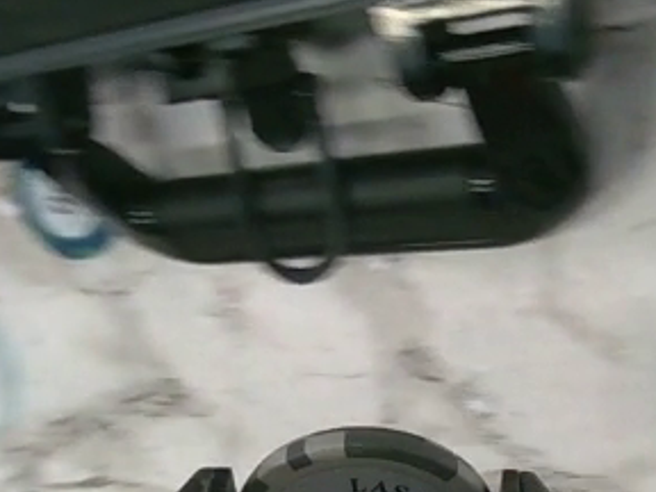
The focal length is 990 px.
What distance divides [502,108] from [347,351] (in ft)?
0.338

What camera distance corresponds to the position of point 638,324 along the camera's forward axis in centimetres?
22.4

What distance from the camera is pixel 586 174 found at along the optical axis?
20.3cm

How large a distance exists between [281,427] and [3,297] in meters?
0.111

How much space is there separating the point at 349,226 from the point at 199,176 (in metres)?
0.046

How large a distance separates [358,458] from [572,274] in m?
0.109

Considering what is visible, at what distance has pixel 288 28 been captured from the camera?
0.680 feet

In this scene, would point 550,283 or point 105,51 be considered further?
point 550,283

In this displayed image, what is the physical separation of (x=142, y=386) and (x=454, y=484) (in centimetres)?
19.6

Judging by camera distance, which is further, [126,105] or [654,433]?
[126,105]

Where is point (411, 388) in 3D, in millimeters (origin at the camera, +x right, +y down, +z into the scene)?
(23, 38, 263)

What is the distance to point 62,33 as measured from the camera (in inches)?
8.61

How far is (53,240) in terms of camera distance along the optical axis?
0.313m

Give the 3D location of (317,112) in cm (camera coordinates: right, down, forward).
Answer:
(-0.2, -2.9, 22.3)

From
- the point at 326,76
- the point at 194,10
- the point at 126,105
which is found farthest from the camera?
the point at 126,105

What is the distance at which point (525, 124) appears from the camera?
19.1 cm

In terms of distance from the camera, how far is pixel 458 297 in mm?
248

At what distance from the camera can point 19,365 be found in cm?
34.5

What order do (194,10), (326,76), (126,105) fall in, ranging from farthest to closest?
(126,105) > (326,76) > (194,10)

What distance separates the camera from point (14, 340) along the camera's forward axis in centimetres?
34.2

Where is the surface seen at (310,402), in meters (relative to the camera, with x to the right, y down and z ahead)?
(-0.004, 0.045, 0.283)

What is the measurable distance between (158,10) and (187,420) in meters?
0.148

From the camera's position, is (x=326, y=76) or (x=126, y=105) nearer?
(x=326, y=76)
